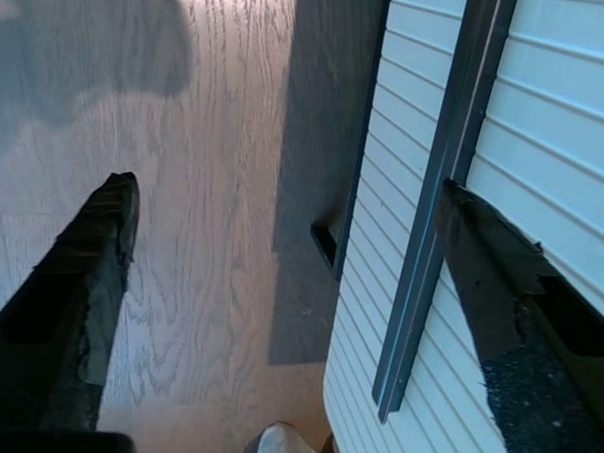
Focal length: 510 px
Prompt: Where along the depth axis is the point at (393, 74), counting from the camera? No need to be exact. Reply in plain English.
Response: Close to 0.40m.

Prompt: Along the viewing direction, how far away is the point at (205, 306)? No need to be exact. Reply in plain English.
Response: Around 0.64m.

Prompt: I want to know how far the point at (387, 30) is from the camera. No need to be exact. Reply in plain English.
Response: Depth: 0.41m.

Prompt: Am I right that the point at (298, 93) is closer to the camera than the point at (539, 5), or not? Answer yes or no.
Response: No

